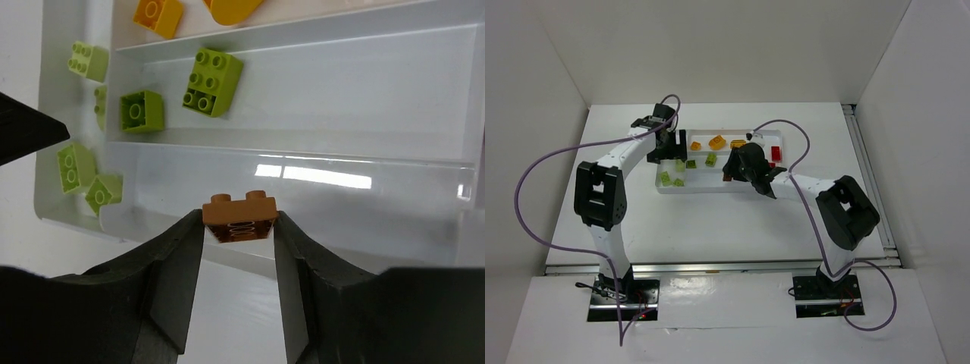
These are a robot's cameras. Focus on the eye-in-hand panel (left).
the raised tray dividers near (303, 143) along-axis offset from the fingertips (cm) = 7.2
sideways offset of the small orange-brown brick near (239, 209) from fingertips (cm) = right: 0.2
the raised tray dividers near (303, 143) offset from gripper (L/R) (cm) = right: 4.3
